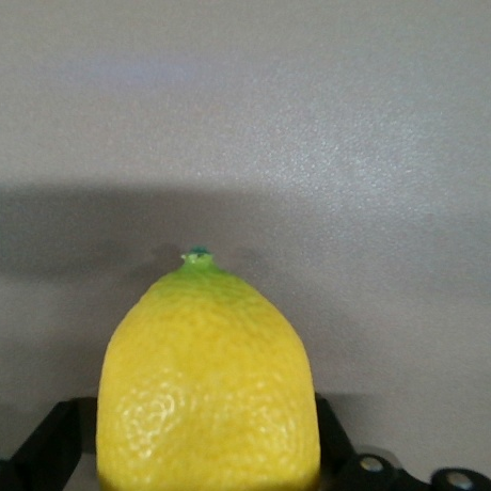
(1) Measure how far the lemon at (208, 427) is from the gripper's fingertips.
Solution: 8.3 cm
